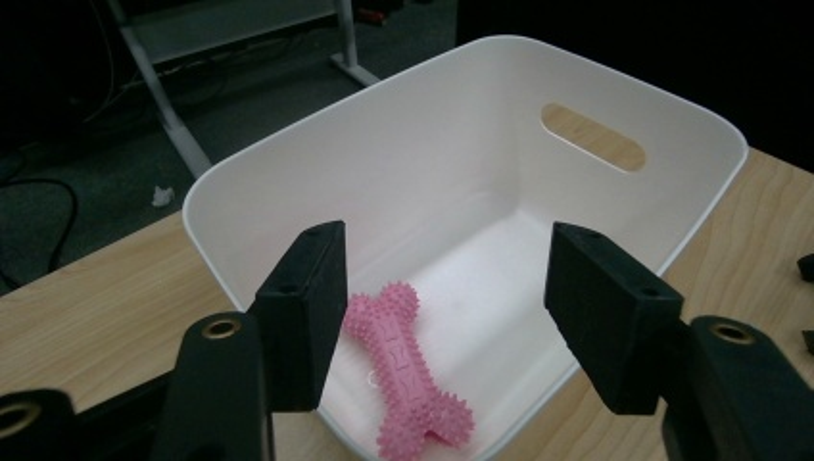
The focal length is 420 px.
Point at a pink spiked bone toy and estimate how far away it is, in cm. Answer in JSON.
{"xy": [429, 413], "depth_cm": 24.3}
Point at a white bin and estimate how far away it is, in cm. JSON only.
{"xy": [430, 162], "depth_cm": 33.1}
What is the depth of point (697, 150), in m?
0.243
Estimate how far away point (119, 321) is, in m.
0.314
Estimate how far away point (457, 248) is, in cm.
35.2
